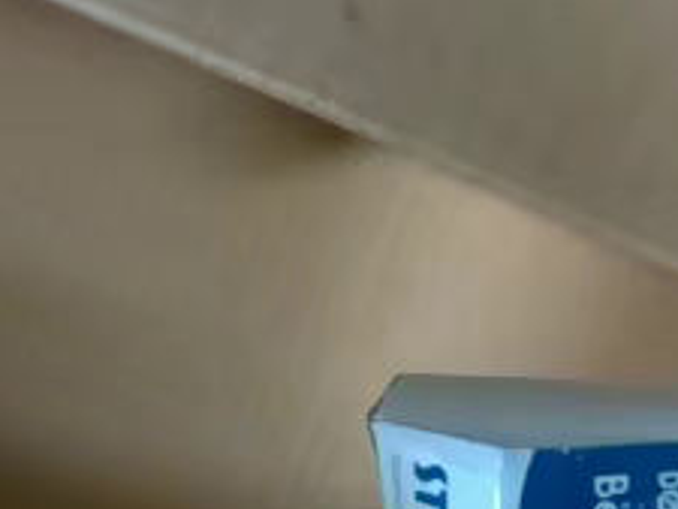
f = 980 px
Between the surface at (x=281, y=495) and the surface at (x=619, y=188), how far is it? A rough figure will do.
approximately 12 centimetres
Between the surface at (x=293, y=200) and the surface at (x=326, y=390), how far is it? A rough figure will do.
approximately 3 centimetres
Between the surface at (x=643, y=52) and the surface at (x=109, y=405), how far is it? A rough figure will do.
approximately 14 centimetres
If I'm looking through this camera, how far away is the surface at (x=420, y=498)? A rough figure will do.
approximately 7 centimetres
